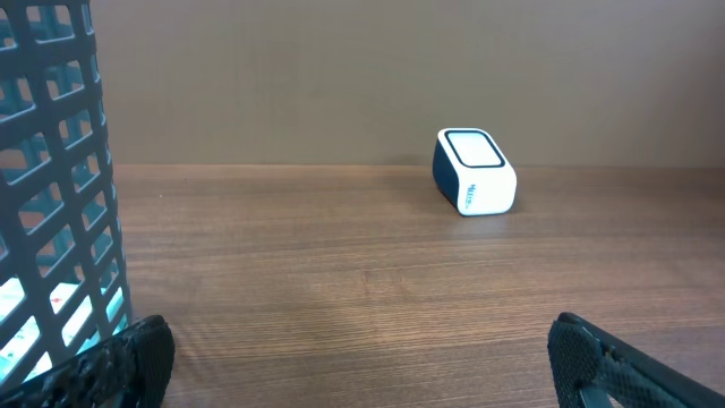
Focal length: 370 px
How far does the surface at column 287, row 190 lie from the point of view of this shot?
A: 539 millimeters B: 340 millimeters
A: 539 millimeters
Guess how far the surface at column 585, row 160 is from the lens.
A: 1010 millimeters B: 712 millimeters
B: 712 millimeters
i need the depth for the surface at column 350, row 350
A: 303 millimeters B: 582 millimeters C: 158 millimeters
A: 303 millimeters
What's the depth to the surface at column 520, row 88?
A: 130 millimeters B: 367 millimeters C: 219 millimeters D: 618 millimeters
D: 618 millimeters
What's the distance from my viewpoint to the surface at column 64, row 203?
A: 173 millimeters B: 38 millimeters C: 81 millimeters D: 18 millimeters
A: 173 millimeters
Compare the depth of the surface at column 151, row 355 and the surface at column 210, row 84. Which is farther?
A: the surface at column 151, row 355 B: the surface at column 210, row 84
B: the surface at column 210, row 84
